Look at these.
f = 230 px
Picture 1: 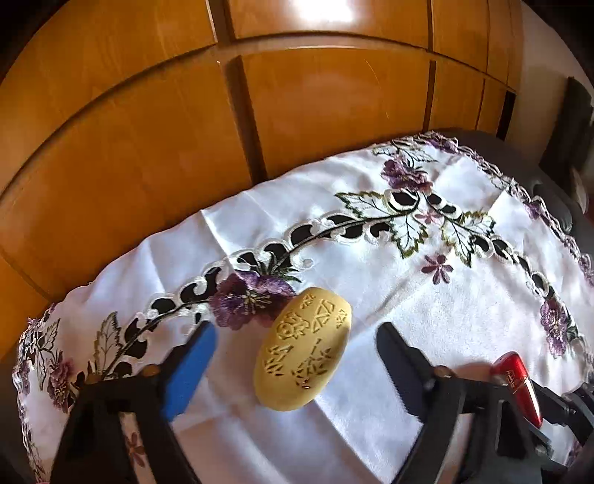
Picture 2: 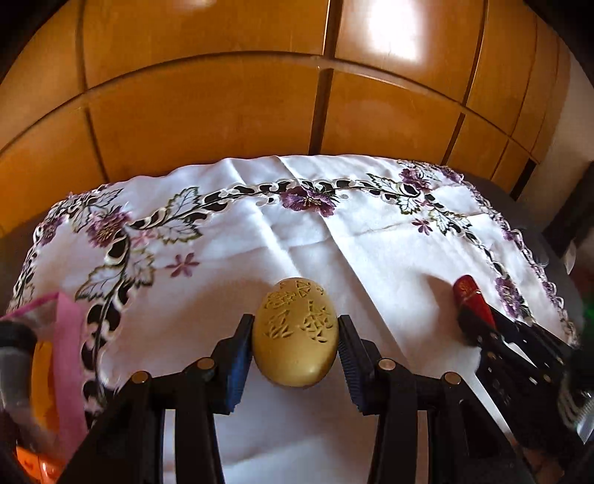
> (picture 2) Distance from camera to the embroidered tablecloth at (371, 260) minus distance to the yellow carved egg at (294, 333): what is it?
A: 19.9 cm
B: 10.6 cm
B
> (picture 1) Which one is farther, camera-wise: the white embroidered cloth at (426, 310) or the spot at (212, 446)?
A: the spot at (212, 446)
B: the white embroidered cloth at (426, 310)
B
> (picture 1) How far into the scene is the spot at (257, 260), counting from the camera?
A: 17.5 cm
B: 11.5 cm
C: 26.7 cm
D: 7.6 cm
A
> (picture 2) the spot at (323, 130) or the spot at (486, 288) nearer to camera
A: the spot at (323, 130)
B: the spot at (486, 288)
B
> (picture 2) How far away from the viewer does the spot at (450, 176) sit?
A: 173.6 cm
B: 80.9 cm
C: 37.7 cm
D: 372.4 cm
C
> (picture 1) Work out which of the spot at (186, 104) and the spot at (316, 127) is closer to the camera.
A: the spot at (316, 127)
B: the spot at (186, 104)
B
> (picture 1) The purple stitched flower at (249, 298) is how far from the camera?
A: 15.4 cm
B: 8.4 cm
A
